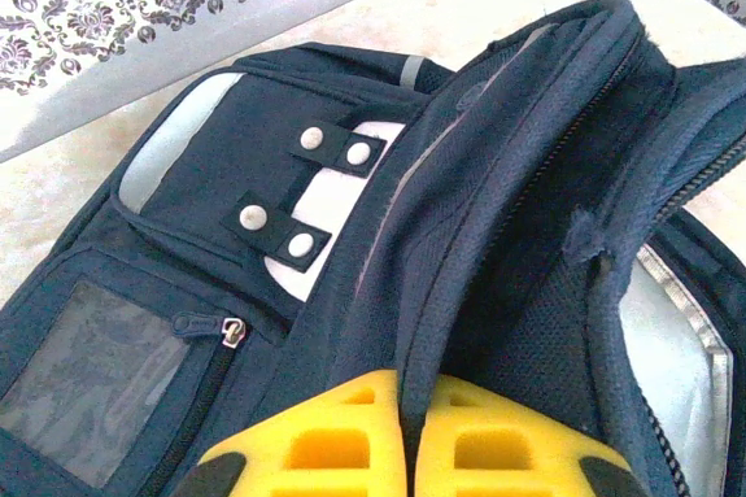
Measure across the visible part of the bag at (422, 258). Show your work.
Actual span ~ 39.1 cm
Edge pixels: (47, 258), (734, 258)
Span in pixels = 734 - 47 = 687 px
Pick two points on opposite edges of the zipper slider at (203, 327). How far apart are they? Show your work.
Actual span ~ 3.9 cm
Edge pixels: (171, 322), (244, 335)
Span in pixels = sqrt((244 - 171)**2 + (335 - 322)**2) = 74 px
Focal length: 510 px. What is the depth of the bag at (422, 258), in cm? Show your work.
Depth = focal length * actual span / span in pixels = 510 * 39.1 / 687 = 29.0 cm
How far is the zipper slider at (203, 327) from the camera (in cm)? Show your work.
Depth = focal length * actual span / span in pixels = 510 * 3.9 / 74 = 26.9 cm
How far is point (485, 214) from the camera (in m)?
0.084
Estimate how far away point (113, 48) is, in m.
0.388
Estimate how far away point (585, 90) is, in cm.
9.3
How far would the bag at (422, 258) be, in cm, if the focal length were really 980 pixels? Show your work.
Depth = focal length * actual span / span in pixels = 980 * 39.1 / 687 = 55.8 cm
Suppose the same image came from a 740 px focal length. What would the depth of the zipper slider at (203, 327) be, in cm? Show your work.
Depth = focal length * actual span / span in pixels = 740 * 3.9 / 74 = 39.0 cm
